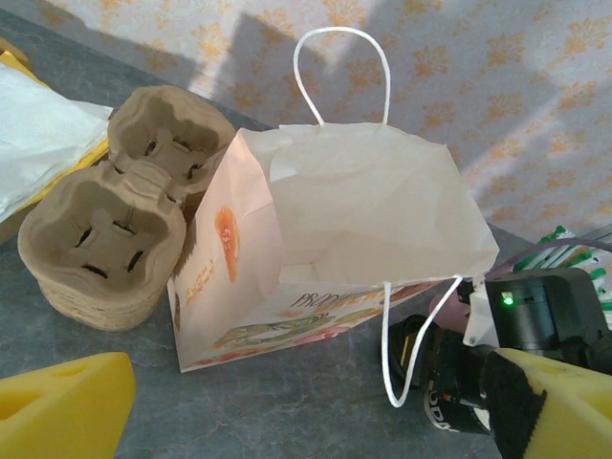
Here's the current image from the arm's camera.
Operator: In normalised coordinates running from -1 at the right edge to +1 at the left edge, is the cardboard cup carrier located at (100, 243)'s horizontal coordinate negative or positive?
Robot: positive
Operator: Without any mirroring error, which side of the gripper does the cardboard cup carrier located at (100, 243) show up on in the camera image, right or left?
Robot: left
